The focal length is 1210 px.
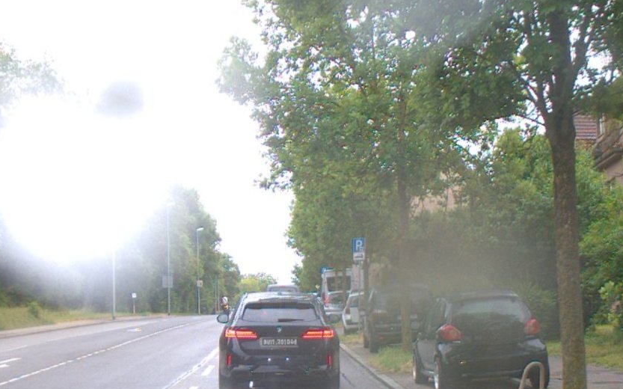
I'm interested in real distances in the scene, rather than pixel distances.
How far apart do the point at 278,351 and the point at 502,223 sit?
1439 centimetres

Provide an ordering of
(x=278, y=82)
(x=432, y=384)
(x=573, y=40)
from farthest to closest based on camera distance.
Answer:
(x=278, y=82)
(x=432, y=384)
(x=573, y=40)

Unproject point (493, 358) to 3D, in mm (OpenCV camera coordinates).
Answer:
(2675, 2292, 17648)

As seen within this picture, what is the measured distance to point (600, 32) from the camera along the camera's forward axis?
39.4 feet

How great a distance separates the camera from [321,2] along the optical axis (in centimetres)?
1388

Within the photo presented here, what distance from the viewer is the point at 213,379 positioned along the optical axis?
21.5 m

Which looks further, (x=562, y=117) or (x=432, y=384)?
(x=432, y=384)

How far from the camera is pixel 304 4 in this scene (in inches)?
564

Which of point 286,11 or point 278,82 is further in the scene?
point 278,82

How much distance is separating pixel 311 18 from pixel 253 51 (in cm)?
1068

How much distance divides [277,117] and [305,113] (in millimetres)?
686

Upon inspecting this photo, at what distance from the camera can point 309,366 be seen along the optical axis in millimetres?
17536

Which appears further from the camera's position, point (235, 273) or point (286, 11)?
point (235, 273)

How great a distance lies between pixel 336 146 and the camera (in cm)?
2461

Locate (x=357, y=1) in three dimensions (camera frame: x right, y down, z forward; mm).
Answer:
(432, -1716, 11438)

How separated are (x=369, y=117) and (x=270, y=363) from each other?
310 inches

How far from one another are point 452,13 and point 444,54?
1.93 ft

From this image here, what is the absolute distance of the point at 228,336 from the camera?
17.6 metres

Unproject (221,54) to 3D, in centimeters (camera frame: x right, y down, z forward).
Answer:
(-186, -271, 2496)

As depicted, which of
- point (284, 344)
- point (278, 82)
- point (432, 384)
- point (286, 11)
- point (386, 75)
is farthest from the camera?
point (278, 82)

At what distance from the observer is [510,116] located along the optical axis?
12.1 meters

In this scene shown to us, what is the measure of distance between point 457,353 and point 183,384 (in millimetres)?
5194

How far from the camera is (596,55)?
12.4 m
